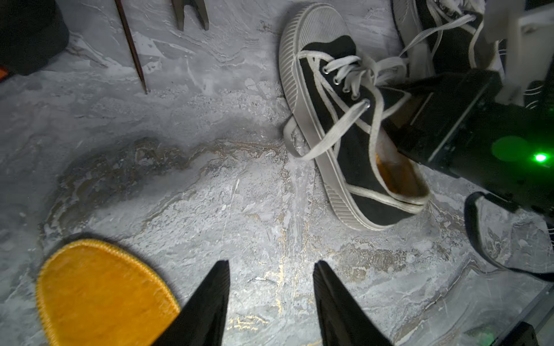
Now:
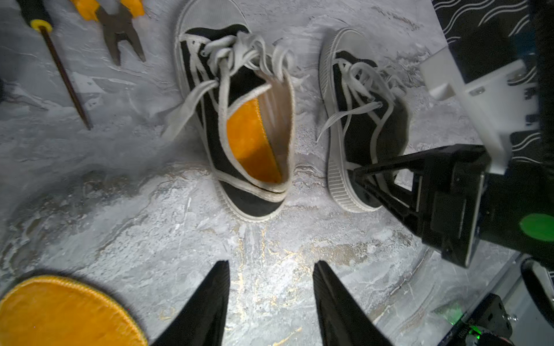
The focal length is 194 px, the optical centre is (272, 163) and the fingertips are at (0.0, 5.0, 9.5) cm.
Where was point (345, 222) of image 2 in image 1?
[386, 227]
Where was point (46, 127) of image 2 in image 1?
[104, 85]
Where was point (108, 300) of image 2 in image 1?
[153, 275]
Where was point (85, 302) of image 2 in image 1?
[130, 273]
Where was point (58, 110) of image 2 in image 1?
[118, 69]
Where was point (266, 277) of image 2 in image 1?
[306, 273]
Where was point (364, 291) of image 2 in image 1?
[400, 302]
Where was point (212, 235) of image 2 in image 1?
[257, 221]
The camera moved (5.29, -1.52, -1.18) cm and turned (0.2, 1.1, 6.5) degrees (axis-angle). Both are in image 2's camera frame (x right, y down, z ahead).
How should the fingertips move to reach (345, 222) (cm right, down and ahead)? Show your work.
Same point in image 1: (386, 227)
Lens distortion: small
With the camera's turn undone = (386, 227) rotated by (-0.2, -1.1, -6.5) degrees = (388, 214)
Parallax in x = 388 - 345 = 43 px
Pixels from centre = 388 - 272 = 116 px
Depth = (focal length * move right - pixels from centre * move ahead) / parallax = (194 * 5.29 - 116 * (-1.18)) / 43 = (1026.26 - (-136.88)) / 43 = 1163.14 / 43 = 27.0 cm
Right of the camera ≈ 10.1 cm
Down from the camera ≈ 7.7 cm
From the fingertips = (right, down, depth) - fingertips = (10.1, 7.7, 27.0) - (0.0, 5.0, 9.5) = (10.1, 2.7, 17.5) cm
Is that point where the fingertips would close? no
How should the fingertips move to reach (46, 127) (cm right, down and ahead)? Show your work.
Same point in image 1: (104, 85)
Lens distortion: small
With the camera's turn undone = (104, 85) rotated by (-0.2, -1.1, -6.5) degrees = (90, 104)
Parallax in x = 90 - 46 = 44 px
Pixels from centre = 90 - 272 = -182 px
Depth = (focal length * move right - pixels from centre * move ahead) / parallax = (194 * 5.29 - (-182) * (-1.18)) / 44 = (1026.26 - 214.76) / 44 = 811.5 / 44 = 18.4 cm
Right of the camera ≈ -21.6 cm
Down from the camera ≈ -3.2 cm
From the fingertips = (right, down, depth) - fingertips = (-21.6, -3.2, 18.4) - (0.0, 5.0, 9.5) = (-21.6, -8.2, 8.9) cm
Is that point where the fingertips would close? no
